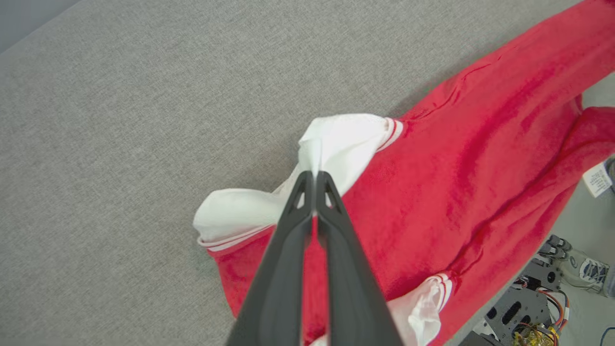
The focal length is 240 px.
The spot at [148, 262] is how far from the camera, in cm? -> Roughly 17.3 cm.
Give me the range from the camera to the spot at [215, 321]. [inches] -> 7.0 in from the camera.
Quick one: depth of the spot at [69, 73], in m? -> I'd say 0.180 m.
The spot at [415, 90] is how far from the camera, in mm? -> It's roughly 217 mm from the lens.
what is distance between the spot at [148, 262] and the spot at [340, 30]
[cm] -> Approximately 25.0 cm.
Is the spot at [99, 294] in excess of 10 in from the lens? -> No
